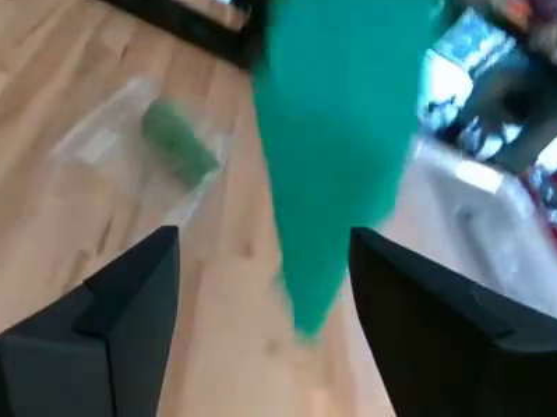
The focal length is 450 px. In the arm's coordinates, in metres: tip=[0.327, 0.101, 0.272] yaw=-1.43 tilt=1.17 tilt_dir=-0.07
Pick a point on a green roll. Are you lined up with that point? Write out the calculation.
Green roll: at (180, 141)
Spot straight below the gripper: below the image
Gap right in the image ≈ 0.058 m
Gap up in the image ≈ 0.306 m
Image right, in the arm's axes = (cos(yaw), sin(yaw)) = (cos(-1.43), sin(-1.43)) = (0.140, -0.990)
Image up, in the arm's axes = (-sin(yaw), cos(yaw)) = (0.990, 0.140)
Move = gap right * image right + gap up * image up = 0.058 * (0.140, -0.990) + 0.306 * (0.990, 0.140) = (0.311, -0.015) m
New position = tip + move = (0.327, 0.101) + (0.311, -0.015) = (0.638, 0.086) m
Distance to move = sqrt(0.311^2 + (-0.015)^2) = 0.311 m
Lined up (within 0.02 m)? 0.311 >= 0.02, so no
